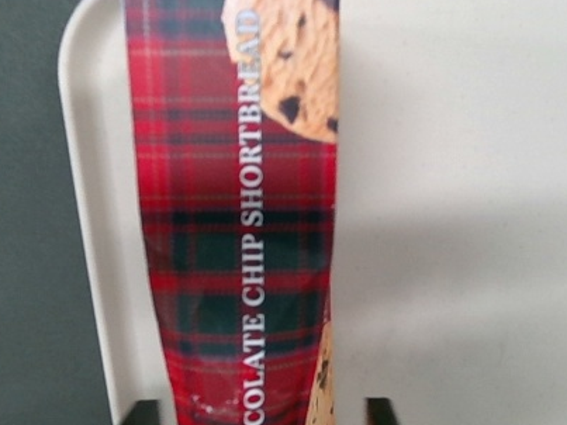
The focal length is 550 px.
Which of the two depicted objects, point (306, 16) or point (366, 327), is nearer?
point (306, 16)

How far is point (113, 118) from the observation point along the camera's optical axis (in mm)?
184

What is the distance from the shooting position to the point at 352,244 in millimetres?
193

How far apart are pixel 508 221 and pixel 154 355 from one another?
0.14 metres

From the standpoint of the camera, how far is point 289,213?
0.329 feet

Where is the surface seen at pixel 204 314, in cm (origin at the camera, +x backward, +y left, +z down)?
(-10.3, 1.5, 1.9)

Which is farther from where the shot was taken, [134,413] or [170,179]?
[134,413]

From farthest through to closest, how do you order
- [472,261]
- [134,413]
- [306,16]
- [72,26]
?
[472,261], [72,26], [134,413], [306,16]

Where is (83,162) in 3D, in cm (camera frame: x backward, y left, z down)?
(-18.3, 6.6, -1.6)

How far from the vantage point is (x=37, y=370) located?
0.20m

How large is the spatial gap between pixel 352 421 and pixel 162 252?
13.5cm

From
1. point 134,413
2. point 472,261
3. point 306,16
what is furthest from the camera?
point 472,261

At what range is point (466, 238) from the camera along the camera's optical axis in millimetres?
193

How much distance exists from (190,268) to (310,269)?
0.02 m

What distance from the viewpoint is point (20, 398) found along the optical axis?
20.3 cm

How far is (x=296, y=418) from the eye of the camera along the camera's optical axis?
0.360 feet

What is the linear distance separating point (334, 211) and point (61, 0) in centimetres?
13.0

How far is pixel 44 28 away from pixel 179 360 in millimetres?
129

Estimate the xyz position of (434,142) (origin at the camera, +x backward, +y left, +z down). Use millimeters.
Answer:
(-187, -52, -24)

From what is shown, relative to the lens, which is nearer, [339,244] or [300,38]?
[300,38]

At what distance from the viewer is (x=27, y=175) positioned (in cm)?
18.9

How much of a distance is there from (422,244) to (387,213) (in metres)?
0.02

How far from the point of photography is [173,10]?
9.5 cm
